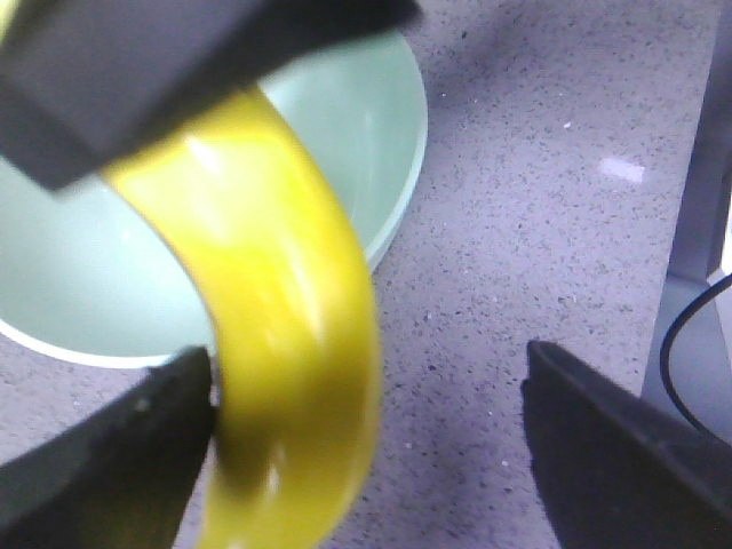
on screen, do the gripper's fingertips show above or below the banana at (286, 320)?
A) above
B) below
B
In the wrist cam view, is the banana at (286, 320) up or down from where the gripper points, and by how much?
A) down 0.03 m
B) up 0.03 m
B
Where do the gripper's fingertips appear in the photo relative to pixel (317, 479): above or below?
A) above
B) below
A
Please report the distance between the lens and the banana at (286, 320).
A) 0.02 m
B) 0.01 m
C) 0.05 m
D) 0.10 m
D
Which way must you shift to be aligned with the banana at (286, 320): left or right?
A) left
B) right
A
